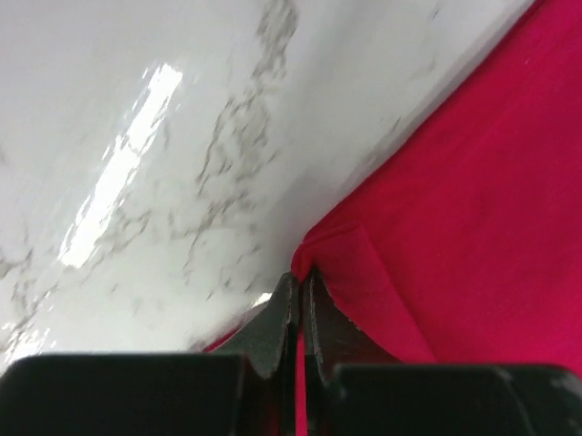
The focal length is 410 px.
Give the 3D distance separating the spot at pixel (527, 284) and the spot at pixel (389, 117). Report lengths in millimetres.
87 mm.
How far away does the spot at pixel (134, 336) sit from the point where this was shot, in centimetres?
15.2 cm.
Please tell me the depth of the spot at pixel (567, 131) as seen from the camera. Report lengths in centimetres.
13.9 cm.
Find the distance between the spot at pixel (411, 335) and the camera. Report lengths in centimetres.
15.8 cm.
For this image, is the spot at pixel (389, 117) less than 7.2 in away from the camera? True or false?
True.
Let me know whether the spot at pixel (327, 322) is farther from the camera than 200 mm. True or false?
False.
